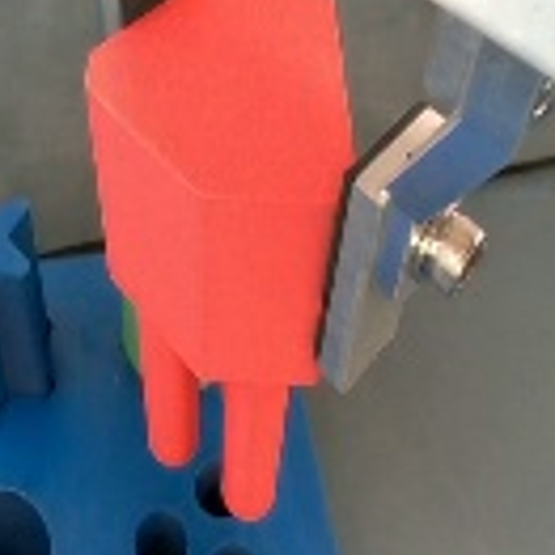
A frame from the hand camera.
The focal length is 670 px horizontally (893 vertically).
<question>Please report the distance between the lens and point (65, 552). (Unit: inches)</question>
<answer>About 8.4in</answer>
<question>Please report the distance between the lens and point (302, 230). (Unit: inches)</question>
<answer>About 4.7in</answer>
<question>Please report the distance between the lens and point (230, 19). (Unit: inches)</question>
<answer>About 5.6in</answer>
<question>Please report the distance between the lens and point (357, 387). (Unit: inches)</question>
<answer>About 13.0in</answer>
<question>Please report the distance between the lens and point (502, 226). (Unit: inches)</question>
<answer>About 16.2in</answer>
<question>Please report the distance between the lens and point (116, 171). (Unit: inches)</question>
<answer>About 5.2in</answer>
<question>What's the distance from my viewpoint to point (535, 213)? (Unit: inches)</question>
<answer>About 16.6in</answer>
